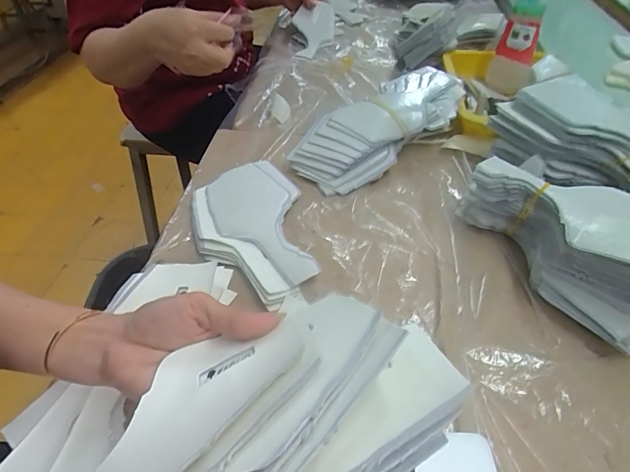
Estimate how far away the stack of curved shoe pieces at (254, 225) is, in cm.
45.1
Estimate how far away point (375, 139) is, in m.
0.521
